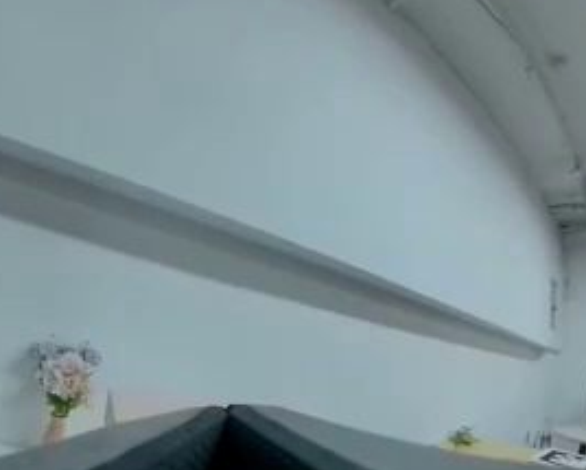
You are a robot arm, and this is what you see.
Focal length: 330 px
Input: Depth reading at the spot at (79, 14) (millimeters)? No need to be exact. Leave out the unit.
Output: 696
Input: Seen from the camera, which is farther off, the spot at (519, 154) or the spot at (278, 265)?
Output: spot at (519, 154)
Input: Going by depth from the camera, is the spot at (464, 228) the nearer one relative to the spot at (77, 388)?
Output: no
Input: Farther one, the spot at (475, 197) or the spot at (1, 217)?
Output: spot at (475, 197)
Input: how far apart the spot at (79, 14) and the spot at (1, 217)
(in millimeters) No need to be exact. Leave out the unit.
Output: 602
